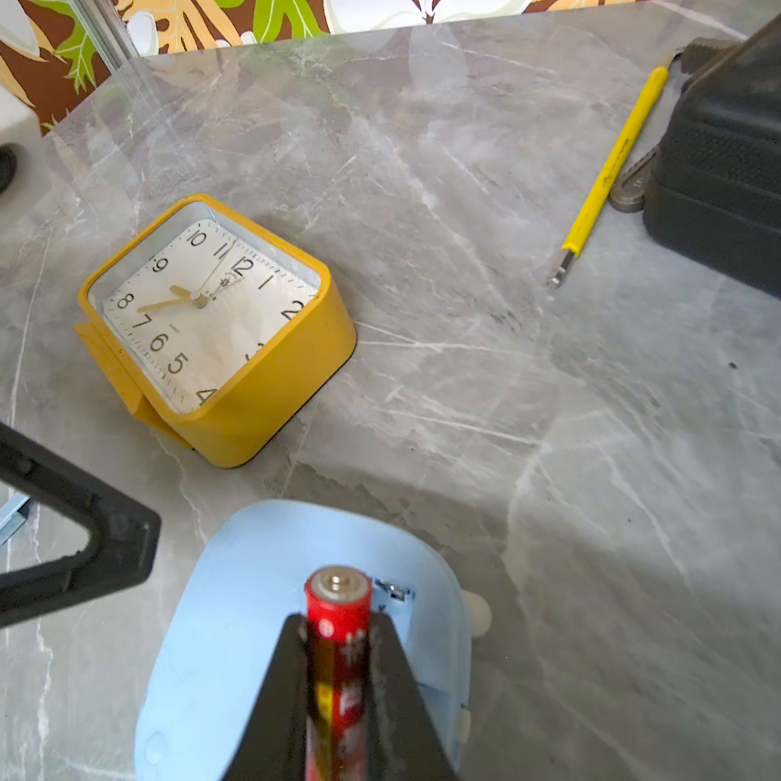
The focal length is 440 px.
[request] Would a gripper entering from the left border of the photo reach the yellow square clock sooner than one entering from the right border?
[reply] yes
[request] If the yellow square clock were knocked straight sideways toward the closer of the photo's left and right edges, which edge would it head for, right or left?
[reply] left
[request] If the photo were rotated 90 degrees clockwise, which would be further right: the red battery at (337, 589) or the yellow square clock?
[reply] the yellow square clock
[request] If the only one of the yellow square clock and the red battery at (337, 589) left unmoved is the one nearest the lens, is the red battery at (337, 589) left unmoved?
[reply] yes
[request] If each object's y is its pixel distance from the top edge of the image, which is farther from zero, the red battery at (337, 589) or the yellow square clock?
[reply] the red battery
